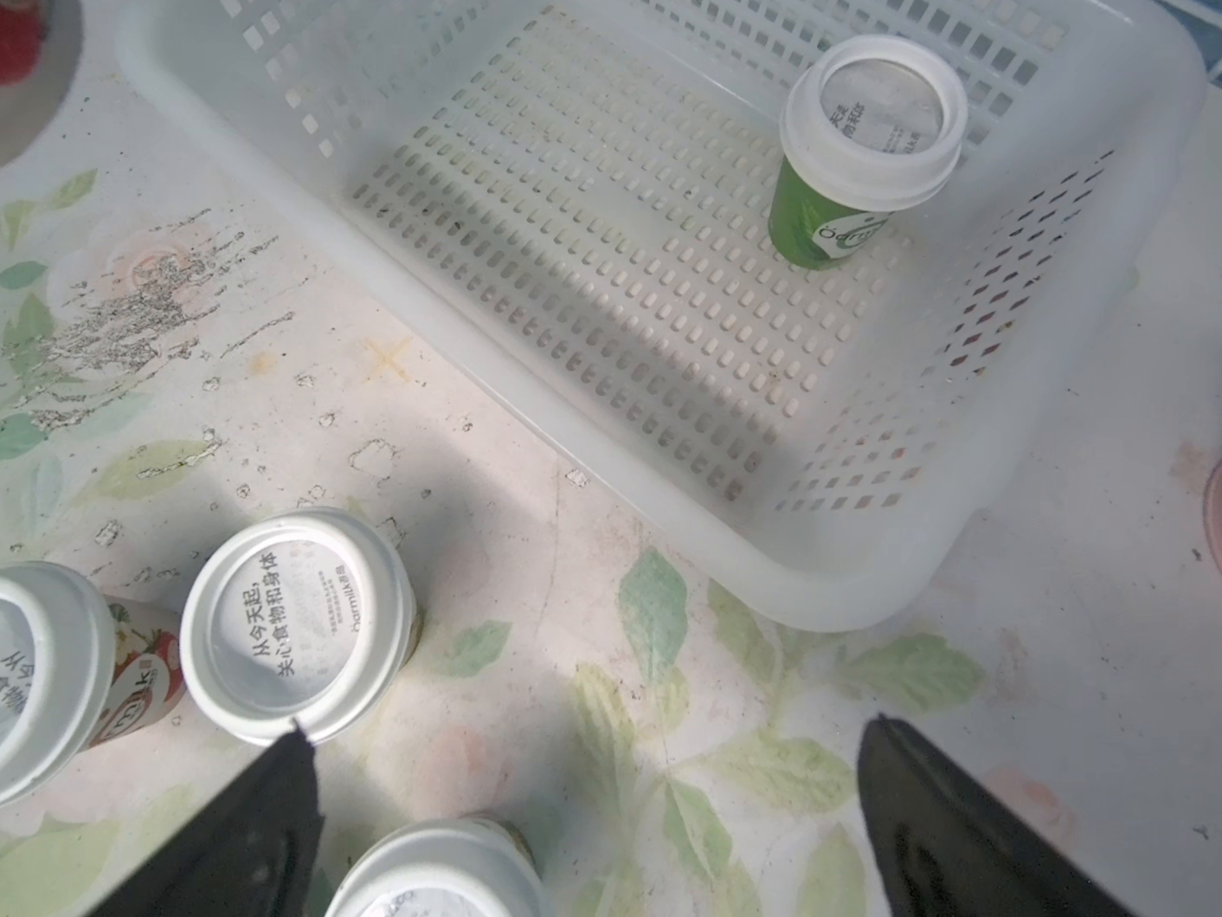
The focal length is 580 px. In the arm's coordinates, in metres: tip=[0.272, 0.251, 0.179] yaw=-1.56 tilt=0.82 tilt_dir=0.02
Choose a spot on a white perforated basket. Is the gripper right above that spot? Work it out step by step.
White perforated basket: pixel (1141, 176)
Where the gripper would land: (585, 685)
Gap right in the picture: about 0.189 m
Gap up in the picture: about 0.156 m
Picture right, in the arm's axes = (cos(yaw), sin(yaw)) = (cos(-1.56), sin(-1.56)) = (0.011, -1.000)
Picture up, in the arm's axes = (-sin(yaw), cos(yaw)) = (1.000, 0.011)
Move = gap right * picture right + gap up * picture up = 0.189 * (0.011, -1.000) + 0.156 * (1.000, 0.011) = (0.158, -0.187) m
Goal = tip + move = (0.272, 0.251) + (0.158, -0.187) = (0.430, 0.064) m
Length of the move = sqrt(0.158^2 + (-0.187)^2) = 0.245 m
Lined up (within 0.02 m)? 0.245 >= 0.02, so no
